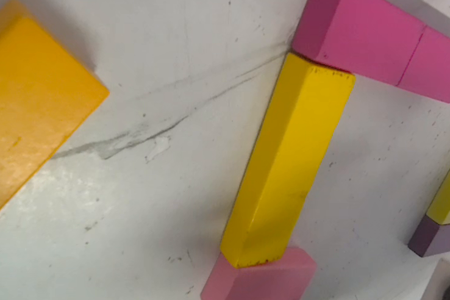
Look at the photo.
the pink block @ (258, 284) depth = 8 inches
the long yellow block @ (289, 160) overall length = 4 inches
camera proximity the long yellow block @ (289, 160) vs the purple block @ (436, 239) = the long yellow block
